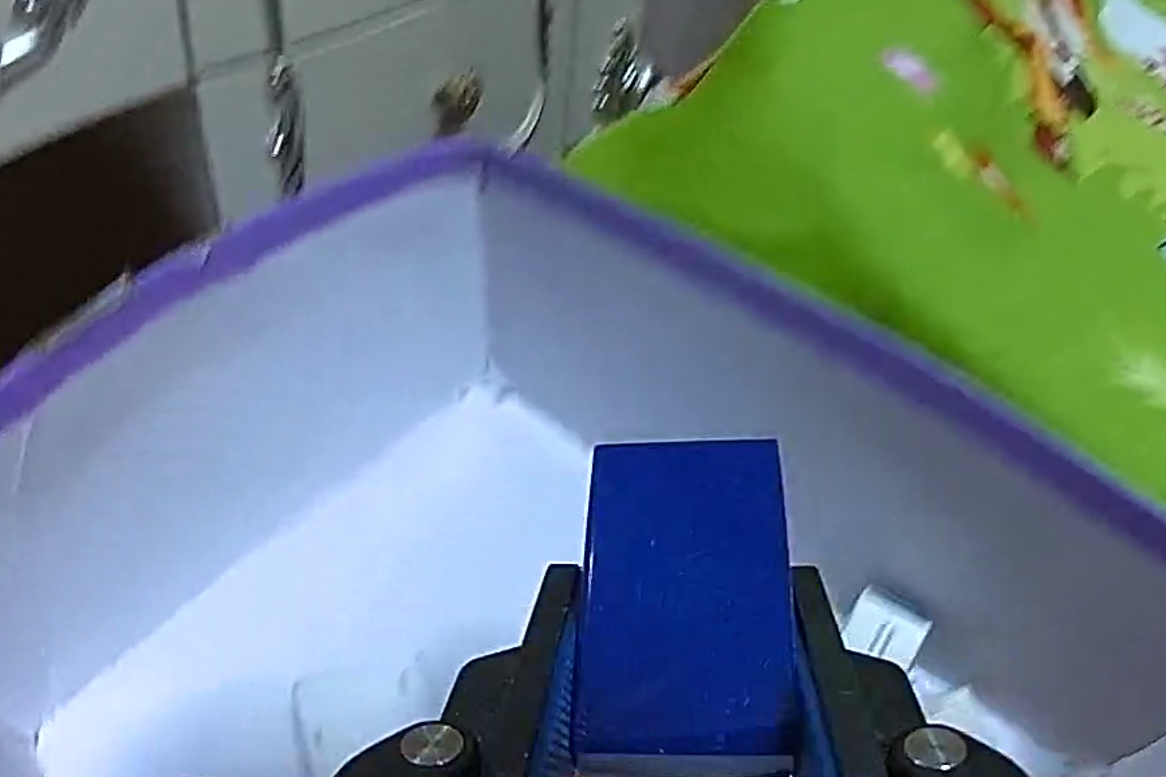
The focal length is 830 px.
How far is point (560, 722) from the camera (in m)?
0.089
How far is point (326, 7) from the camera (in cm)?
32.6
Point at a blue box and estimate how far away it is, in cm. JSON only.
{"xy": [686, 608], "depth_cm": 10.3}
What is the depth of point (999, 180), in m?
0.273
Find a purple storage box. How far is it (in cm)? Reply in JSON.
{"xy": [224, 536], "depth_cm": 24.6}
